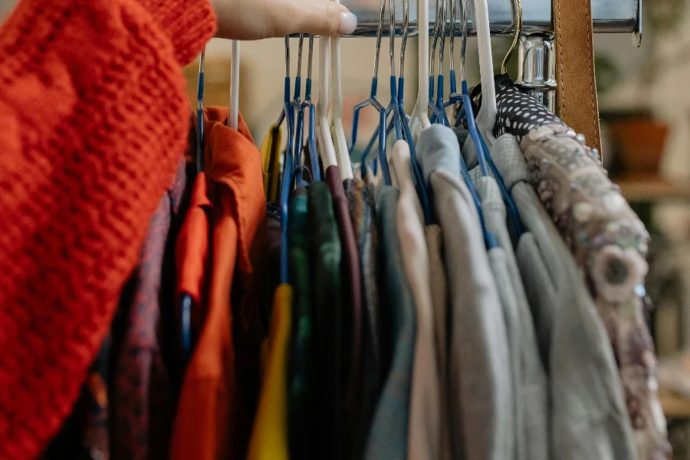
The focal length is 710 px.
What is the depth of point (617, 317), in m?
0.46
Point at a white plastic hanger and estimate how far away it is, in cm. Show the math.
Pixel: (323, 106)
Edges: (323, 35), (326, 169)
Apparent span = √((326 - 323)² + (169 - 35)²) = 134 px
Actual span ≈ 12.5 cm
Distance = focal length · actual span / apparent span = 710 · 12.5 / 134 = 66.2 cm
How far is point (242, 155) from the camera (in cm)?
56.3
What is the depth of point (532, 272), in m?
0.50
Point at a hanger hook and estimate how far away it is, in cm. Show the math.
Pixel: (300, 56)
Edges: (298, 77), (301, 34)
Apparent span = √((301 - 298)² + (77 - 34)²) = 43 px
Actual span ≈ 4.4 cm
Distance = focal length · actual span / apparent span = 710 · 4.4 / 43 = 72.7 cm
